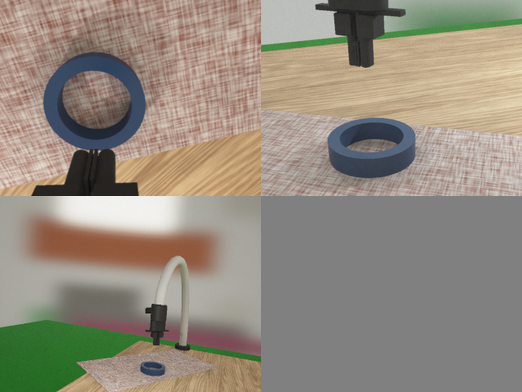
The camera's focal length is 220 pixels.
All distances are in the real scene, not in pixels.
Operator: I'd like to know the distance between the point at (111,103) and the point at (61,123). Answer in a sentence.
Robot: I get 0.059 m.
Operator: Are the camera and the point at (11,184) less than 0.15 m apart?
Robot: No
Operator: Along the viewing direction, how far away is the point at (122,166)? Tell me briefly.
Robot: Estimated at 0.286 m.
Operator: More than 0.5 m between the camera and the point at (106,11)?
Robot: No
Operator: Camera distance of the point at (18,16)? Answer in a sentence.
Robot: I'd say 0.213 m.
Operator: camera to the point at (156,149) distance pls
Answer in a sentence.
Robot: Its depth is about 0.277 m.
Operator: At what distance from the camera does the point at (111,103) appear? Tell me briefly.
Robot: Somewhere near 0.251 m.
